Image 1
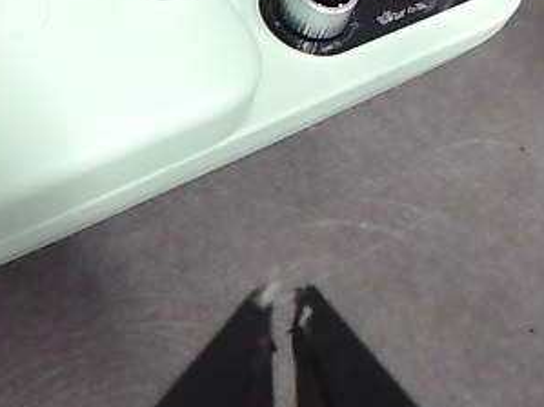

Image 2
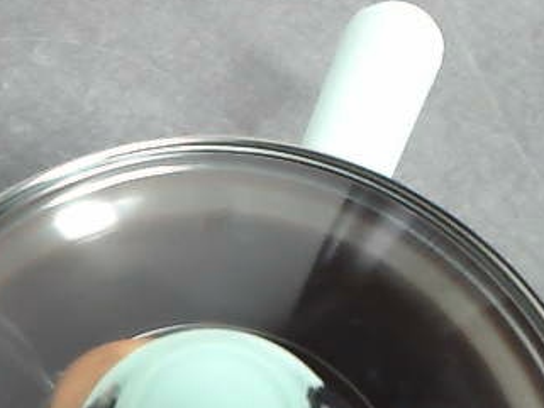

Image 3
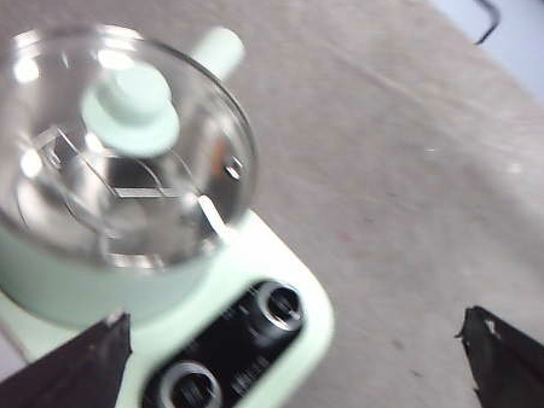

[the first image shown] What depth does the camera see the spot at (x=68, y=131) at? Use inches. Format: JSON {"value_in": 11.3}
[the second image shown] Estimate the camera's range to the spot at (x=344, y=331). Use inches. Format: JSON {"value_in": 7.2}
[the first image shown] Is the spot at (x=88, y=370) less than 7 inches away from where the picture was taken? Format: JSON {"value": false}
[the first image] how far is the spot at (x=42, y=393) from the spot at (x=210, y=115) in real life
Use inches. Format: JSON {"value_in": 5.0}
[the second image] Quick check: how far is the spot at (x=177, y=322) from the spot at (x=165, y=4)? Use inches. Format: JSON {"value_in": 9.9}
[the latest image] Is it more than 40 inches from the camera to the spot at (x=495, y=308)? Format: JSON {"value": false}
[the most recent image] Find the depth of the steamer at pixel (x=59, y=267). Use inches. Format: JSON {"value_in": 10.7}
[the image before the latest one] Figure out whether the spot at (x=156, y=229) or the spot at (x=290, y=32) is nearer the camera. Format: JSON {"value": "spot at (x=156, y=229)"}
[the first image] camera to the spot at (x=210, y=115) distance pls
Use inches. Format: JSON {"value_in": 12.2}
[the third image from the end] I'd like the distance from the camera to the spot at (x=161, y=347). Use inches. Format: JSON {"value_in": 13.9}
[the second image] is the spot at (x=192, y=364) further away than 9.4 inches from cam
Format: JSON {"value": false}
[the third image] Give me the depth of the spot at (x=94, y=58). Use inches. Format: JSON {"value_in": 13.2}
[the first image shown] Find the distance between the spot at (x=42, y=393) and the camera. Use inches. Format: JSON {"value_in": 13.2}
